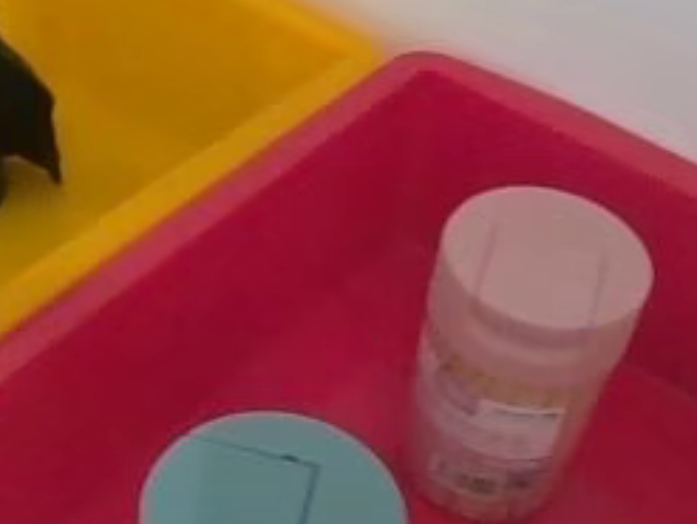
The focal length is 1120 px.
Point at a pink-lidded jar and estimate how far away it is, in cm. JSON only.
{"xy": [542, 278], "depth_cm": 25.5}
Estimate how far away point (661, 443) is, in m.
0.328
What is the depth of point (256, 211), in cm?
29.4
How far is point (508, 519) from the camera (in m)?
0.304
